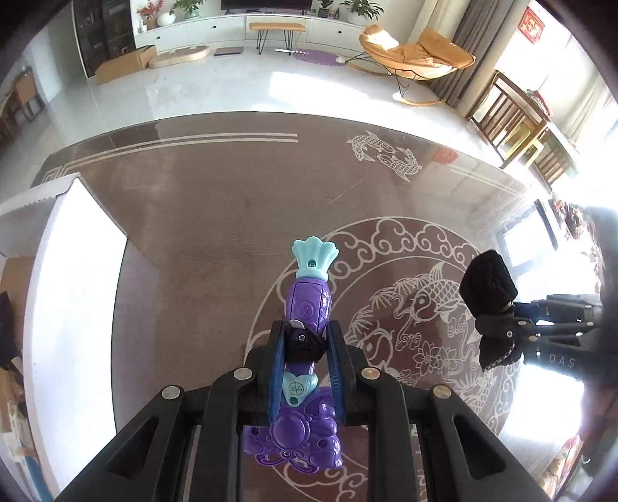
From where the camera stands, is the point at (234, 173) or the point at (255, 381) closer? the point at (255, 381)
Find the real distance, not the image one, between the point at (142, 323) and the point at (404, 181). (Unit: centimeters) 34.6 cm
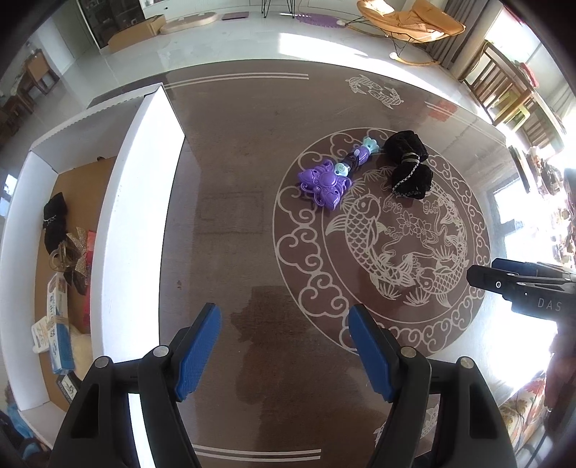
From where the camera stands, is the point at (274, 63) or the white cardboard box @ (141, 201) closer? the white cardboard box @ (141, 201)
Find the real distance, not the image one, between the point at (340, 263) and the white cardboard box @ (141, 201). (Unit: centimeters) 22.0 cm
